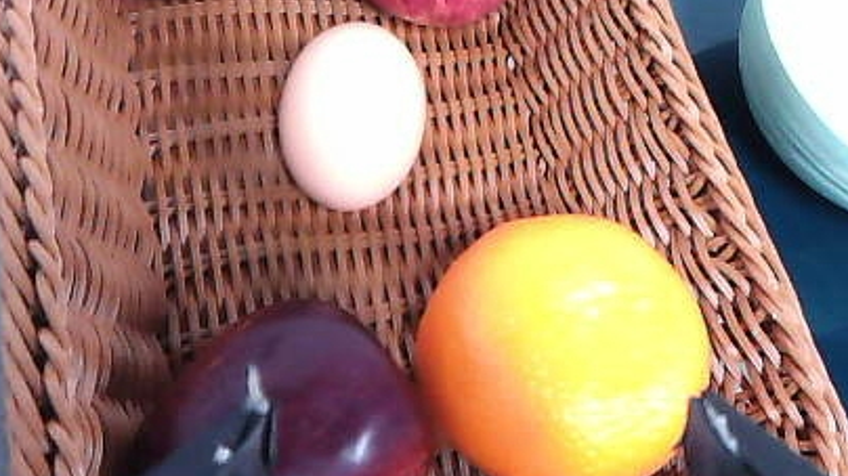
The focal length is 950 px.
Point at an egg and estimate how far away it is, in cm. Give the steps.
Position in the image: (353, 114)
Edge pixels: (351, 24), (351, 210)
Size in pixels = 210 - 24 = 186 px
Actual size ~ 5.6 cm
Depth = focal length * actual size / size in pixels = 950 * 5.6 / 186 = 28.6 cm
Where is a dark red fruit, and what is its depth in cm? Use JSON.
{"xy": [301, 433], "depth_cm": 20.7}
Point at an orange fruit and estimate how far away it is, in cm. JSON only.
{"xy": [563, 357], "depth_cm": 23.2}
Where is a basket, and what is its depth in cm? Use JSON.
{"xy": [30, 143], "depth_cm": 22.6}
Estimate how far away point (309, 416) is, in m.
0.209
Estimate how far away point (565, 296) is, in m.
0.239
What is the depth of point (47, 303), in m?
0.210
